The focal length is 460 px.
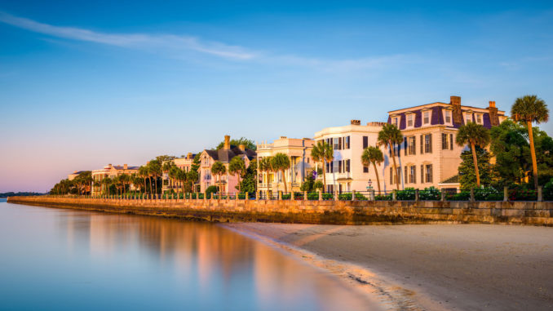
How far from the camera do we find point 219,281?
63.9 ft

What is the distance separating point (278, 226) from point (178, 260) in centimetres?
1554

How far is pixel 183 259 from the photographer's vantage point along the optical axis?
26.5 m

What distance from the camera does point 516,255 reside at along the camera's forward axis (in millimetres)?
17375

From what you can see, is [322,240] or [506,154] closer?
[322,240]

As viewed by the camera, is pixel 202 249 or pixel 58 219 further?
pixel 58 219

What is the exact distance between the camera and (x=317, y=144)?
60.6m

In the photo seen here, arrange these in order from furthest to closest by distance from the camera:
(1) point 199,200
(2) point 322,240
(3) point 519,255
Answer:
(1) point 199,200 > (2) point 322,240 > (3) point 519,255

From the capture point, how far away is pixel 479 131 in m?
42.1

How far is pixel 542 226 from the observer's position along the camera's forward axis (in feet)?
83.7

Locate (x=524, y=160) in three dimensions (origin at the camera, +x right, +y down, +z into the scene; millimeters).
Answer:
(23976, 474, 44562)

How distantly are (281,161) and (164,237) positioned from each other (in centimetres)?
3044

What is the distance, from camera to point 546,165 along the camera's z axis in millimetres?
42594

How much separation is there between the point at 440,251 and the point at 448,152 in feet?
112

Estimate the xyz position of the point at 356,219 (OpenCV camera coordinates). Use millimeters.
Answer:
(6515, 5225, 37312)

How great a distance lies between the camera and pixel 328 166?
61.9 meters

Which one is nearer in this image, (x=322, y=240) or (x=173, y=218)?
(x=322, y=240)

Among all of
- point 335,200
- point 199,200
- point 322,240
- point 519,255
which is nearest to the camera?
point 519,255

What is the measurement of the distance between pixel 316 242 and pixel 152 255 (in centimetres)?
1057

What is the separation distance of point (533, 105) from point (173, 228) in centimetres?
3555

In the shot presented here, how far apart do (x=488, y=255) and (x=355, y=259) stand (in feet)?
17.7

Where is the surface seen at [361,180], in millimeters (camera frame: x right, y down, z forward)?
(10930, 3242, 59000)

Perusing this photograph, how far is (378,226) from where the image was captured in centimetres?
3388
